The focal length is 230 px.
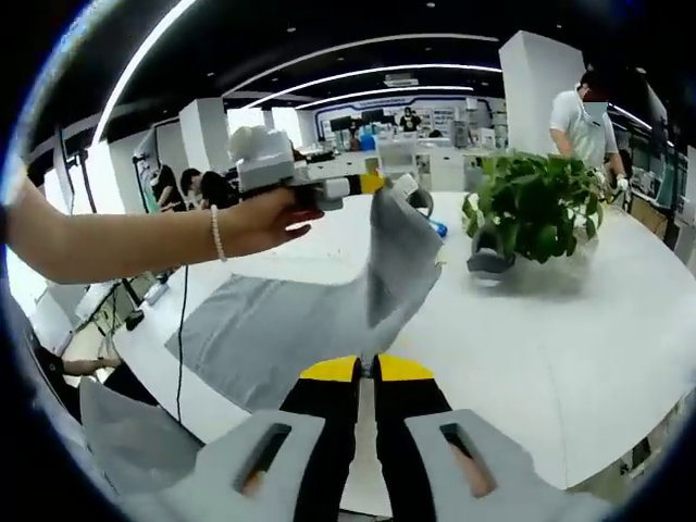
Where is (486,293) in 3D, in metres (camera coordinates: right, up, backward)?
(0.277, -0.085, -0.447)

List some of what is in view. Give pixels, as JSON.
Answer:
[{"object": "white table", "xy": [566, 359]}]

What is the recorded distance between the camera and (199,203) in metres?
1.902

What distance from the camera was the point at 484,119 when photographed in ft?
15.481

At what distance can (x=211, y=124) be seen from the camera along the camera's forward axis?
3418mm

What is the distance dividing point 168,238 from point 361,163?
2787 millimetres

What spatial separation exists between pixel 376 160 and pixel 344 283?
100.96 inches

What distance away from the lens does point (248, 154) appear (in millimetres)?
205

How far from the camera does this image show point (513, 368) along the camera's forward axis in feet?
0.922

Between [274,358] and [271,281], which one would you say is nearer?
[274,358]

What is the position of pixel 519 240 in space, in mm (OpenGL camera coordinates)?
(322, 27, -386)

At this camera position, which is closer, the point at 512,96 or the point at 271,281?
the point at 271,281

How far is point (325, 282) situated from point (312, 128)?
7.179m

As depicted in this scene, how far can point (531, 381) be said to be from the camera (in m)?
0.248

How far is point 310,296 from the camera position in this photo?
1.723ft

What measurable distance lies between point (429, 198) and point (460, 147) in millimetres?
2703

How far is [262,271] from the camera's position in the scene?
656 mm
